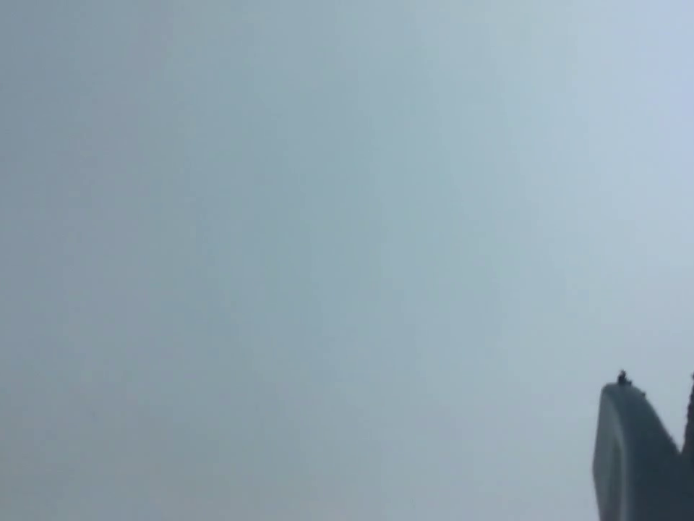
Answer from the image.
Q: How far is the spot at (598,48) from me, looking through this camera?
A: 32.3 cm
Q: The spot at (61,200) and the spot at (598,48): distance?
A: 28.4 cm
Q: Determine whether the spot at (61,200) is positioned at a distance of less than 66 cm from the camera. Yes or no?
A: yes
